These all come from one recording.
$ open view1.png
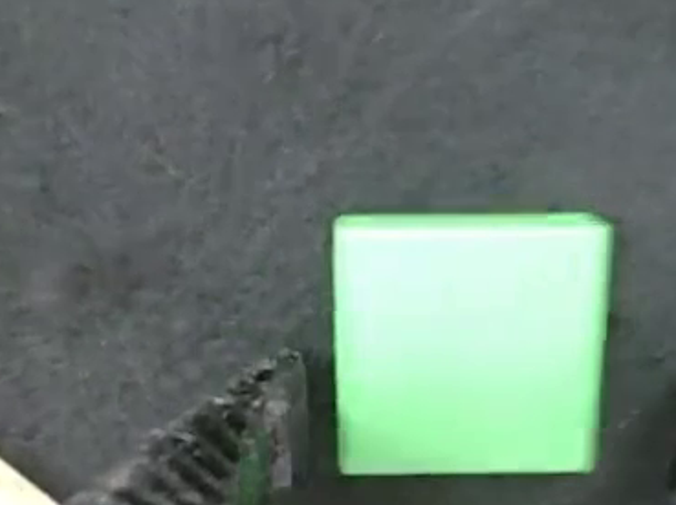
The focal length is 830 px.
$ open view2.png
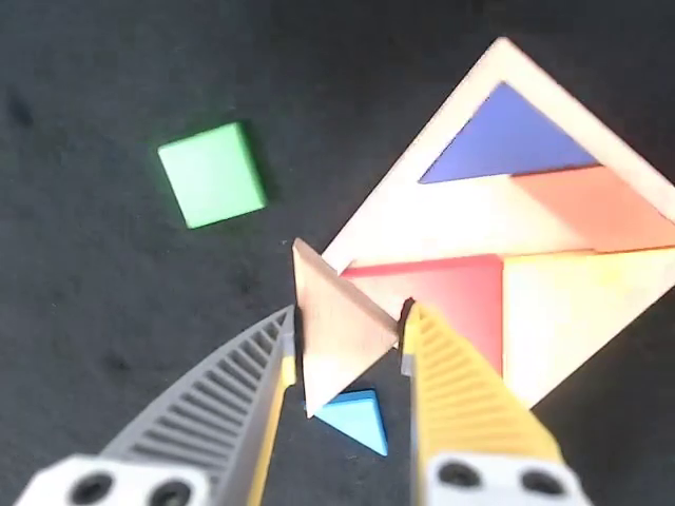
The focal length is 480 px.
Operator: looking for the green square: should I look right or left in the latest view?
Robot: left
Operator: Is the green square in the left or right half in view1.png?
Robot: right
